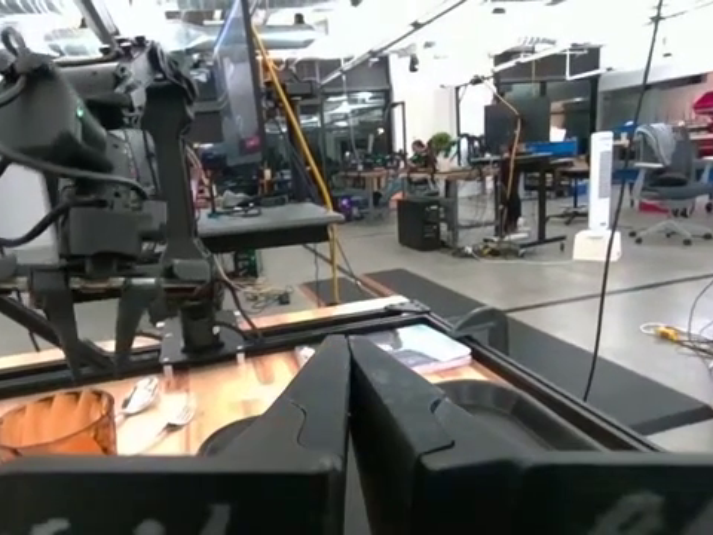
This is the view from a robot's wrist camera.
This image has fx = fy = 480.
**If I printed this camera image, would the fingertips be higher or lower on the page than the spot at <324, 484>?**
In the camera image, the fingertips appear higher than the spot at <324, 484>.

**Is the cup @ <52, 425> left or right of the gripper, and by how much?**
It's 9.1 inches left.

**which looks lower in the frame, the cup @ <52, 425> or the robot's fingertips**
In the frame, the cup @ <52, 425> appears lower than the robot's fingertips.

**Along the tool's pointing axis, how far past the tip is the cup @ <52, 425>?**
9.6 inches.

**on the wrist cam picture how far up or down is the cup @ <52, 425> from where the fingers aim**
Roughly 8.6 inches down.

